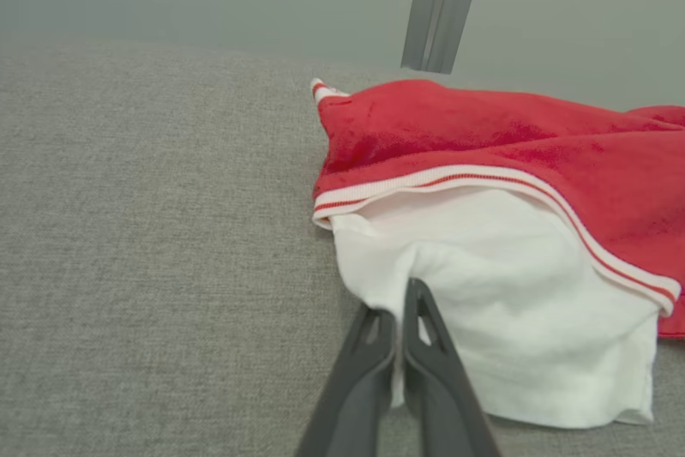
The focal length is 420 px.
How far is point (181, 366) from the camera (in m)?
0.13
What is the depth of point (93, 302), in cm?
13.8
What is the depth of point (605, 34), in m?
0.61
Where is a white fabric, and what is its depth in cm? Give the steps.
Pixel: (550, 327)
Opposite edges: (388, 197), (646, 422)
Size in the image = √((646 − 388)² + (422 − 197)²) = 342 px
True size ≈ 11.9 cm
Depth = focal length × true size ÷ size in the image = 420 × 11.9 ÷ 342 = 14.6 cm
